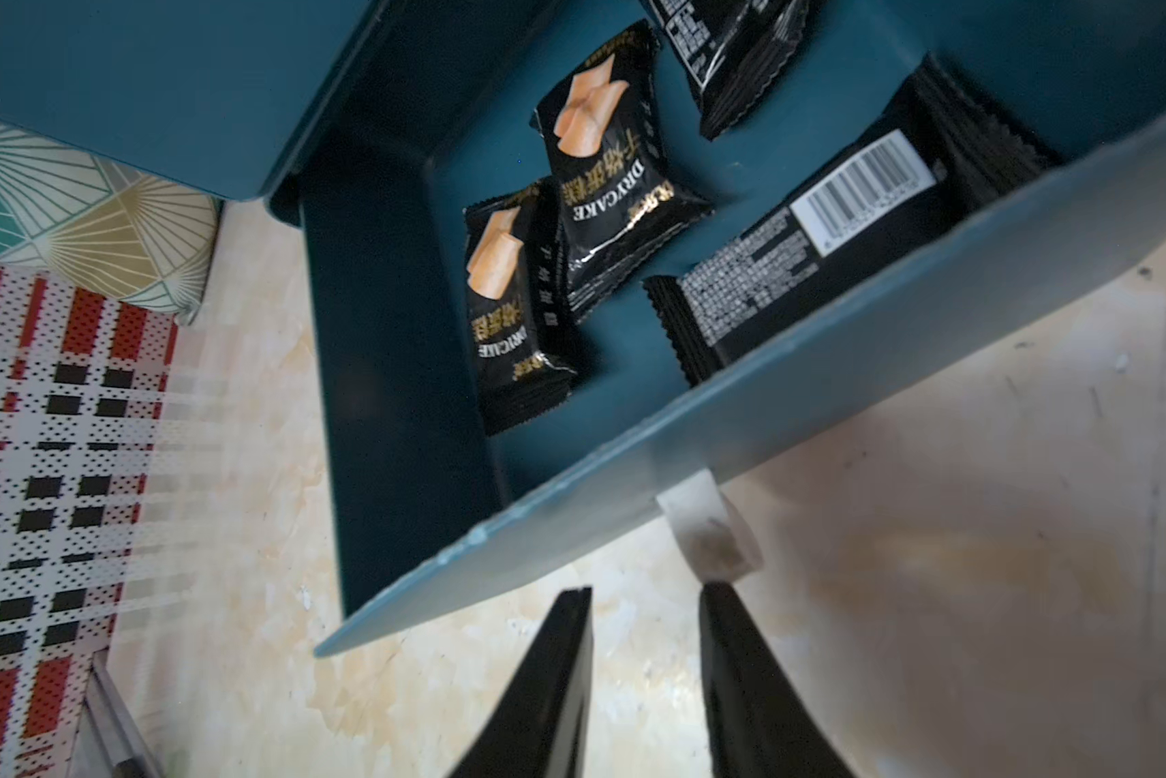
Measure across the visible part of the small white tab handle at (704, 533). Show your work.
Actual span ≈ 1.4 cm
Endpoints: (678, 549), (739, 514)
Span in the image = √((739 − 678)² + (549 − 514)²) = 70 px
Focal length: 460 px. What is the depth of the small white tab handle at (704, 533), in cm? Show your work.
Depth = focal length × actual span / span in the image = 460 × 1.4 / 70 = 9.2 cm
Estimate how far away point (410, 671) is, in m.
0.20
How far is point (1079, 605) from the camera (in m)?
0.09
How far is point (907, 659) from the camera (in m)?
0.10
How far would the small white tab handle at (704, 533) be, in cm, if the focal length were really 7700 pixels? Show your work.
Depth = focal length × actual span / span in the image = 7700 × 1.4 / 70 = 154.0 cm
